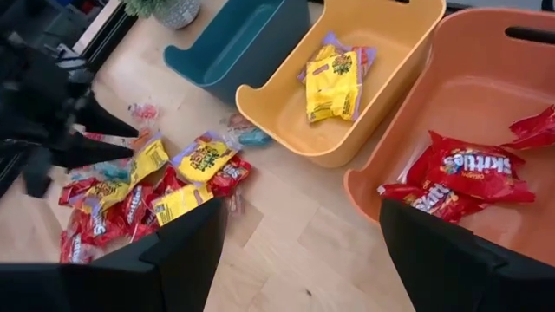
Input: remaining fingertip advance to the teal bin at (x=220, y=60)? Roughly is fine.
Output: 40 centimeters
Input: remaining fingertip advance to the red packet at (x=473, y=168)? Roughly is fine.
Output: 13 centimeters
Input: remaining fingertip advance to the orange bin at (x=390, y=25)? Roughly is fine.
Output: 27 centimeters
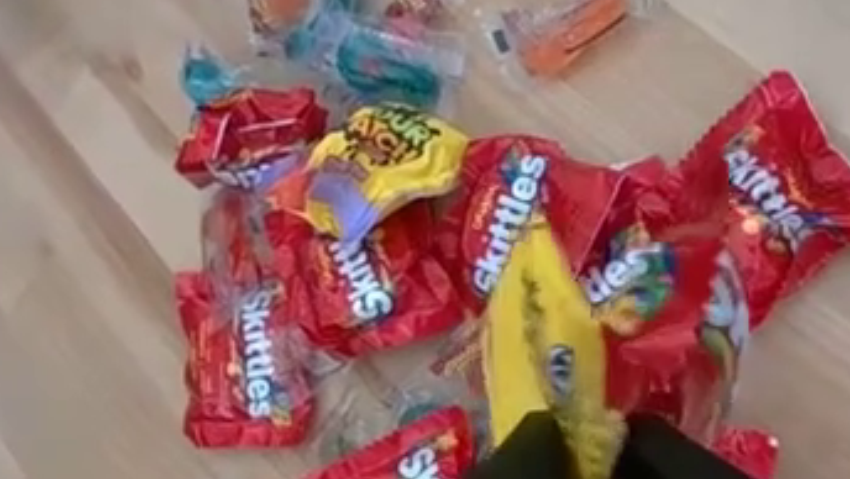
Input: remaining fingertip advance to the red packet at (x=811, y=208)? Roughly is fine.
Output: 16 centimeters
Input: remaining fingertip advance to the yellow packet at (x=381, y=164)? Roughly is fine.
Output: 22 centimeters
